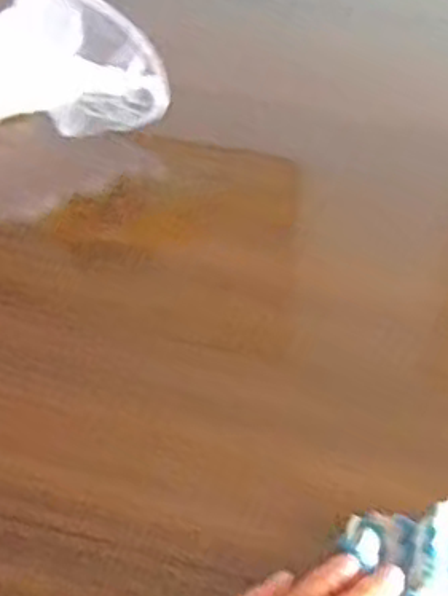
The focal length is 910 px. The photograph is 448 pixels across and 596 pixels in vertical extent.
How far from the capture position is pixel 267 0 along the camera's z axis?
87.3 centimetres

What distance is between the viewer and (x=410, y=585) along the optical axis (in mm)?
441

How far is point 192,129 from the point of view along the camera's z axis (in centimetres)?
90.8

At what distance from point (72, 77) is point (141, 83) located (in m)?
0.053

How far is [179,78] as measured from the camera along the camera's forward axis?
2.931 ft

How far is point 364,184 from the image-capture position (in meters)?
0.909

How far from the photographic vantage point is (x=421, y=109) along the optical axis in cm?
88.4

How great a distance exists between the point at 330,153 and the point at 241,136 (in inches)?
3.61

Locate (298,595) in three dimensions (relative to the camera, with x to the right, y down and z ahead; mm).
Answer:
(33, 130, 422)

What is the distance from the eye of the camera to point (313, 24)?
87.9 cm

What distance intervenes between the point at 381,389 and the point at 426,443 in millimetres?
63

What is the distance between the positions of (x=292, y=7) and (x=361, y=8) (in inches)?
2.62

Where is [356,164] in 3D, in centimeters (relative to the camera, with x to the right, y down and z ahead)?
(13.2, -13.4, 90.6)

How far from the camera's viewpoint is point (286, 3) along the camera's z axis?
2.866 feet

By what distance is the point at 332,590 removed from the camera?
0.427 meters

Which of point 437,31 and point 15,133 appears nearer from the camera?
point 15,133

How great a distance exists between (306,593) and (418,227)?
534 millimetres

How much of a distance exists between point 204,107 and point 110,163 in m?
0.202

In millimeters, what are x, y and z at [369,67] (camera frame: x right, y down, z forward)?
(143, -228, 884)
